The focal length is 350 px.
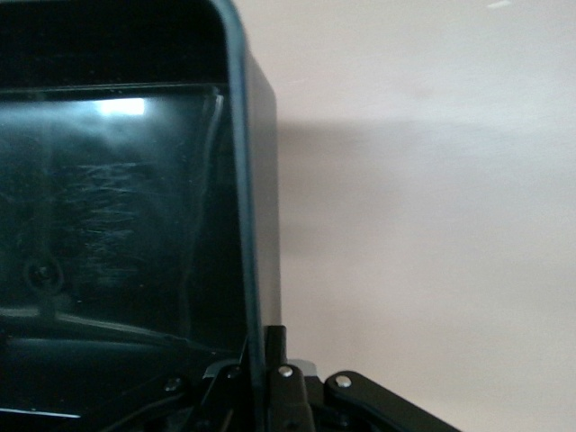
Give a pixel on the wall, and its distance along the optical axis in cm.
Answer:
(243,179), 9.4 cm

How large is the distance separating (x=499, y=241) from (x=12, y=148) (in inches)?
14.73

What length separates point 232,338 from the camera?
23.3 centimetres

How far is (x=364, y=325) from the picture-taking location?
0.34m

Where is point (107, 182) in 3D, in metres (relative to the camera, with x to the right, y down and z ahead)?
(-0.120, -0.023, 0.227)

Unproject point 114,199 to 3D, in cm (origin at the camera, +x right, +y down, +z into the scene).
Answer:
(-11.7, -1.2, 23.1)

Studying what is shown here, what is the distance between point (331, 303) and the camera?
0.34 meters

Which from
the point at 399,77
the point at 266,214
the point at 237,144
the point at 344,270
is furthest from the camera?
the point at 344,270

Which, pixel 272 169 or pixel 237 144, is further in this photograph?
pixel 272 169

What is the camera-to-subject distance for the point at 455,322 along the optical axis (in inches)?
12.67

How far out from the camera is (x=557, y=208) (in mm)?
283

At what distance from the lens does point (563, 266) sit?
293mm

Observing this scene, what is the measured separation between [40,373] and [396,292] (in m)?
0.29

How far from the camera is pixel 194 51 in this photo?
16.8 cm

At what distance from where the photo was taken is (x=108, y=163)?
0.722ft

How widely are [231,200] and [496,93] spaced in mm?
224

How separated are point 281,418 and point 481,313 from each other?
0.957 ft

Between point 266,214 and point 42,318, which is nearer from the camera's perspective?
point 266,214
